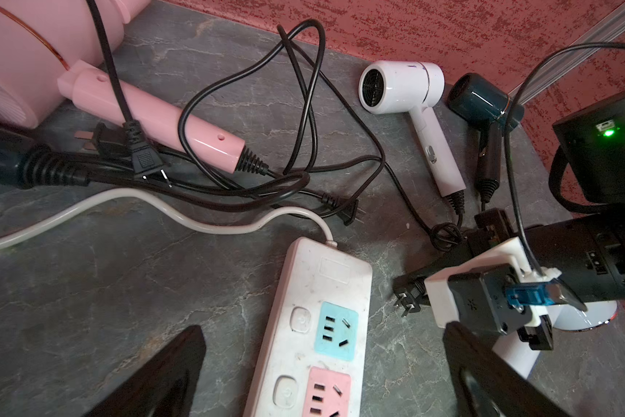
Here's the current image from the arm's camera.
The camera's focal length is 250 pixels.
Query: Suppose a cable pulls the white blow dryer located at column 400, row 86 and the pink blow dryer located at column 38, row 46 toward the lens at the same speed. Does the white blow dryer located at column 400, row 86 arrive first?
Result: no
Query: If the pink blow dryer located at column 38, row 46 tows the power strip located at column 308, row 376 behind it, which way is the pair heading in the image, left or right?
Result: left
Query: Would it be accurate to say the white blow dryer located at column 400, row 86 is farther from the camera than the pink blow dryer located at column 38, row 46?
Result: yes
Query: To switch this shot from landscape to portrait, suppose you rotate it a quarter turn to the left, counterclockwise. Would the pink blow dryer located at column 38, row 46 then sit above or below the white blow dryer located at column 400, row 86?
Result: below
